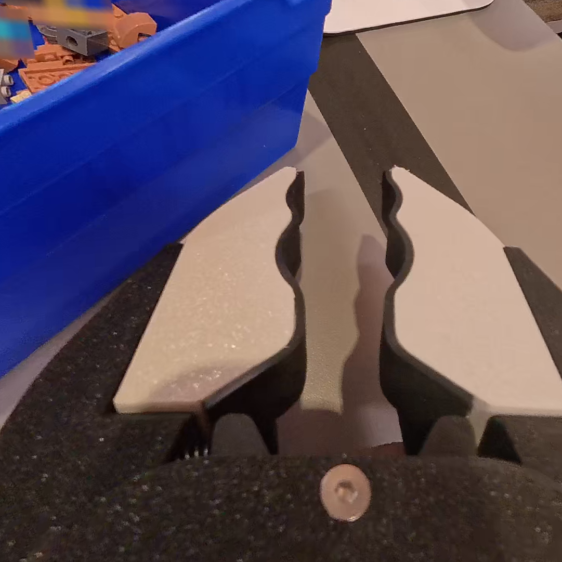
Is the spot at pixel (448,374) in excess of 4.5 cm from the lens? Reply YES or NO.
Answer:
YES
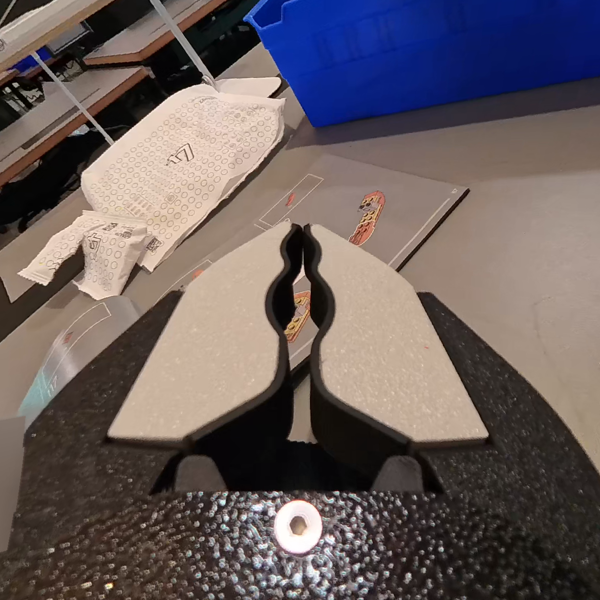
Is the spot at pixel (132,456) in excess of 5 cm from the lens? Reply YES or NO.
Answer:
YES
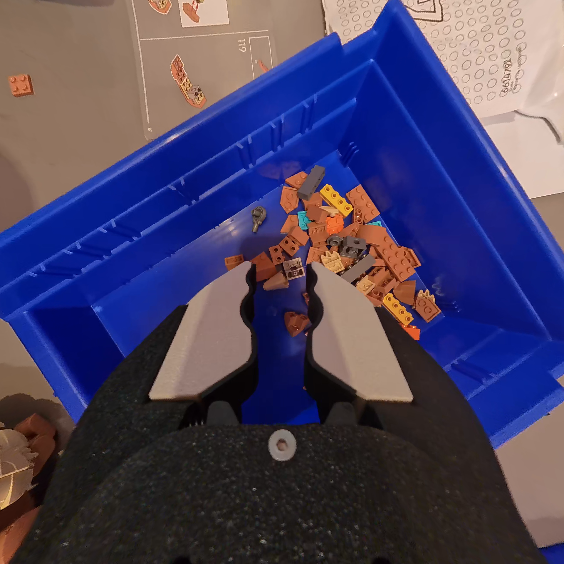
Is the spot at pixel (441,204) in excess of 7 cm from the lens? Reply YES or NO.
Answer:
YES
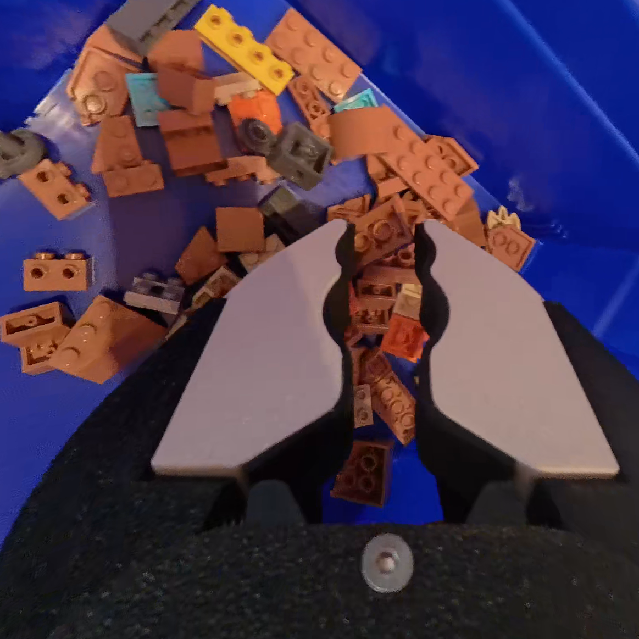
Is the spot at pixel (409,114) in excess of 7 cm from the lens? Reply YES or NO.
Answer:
YES
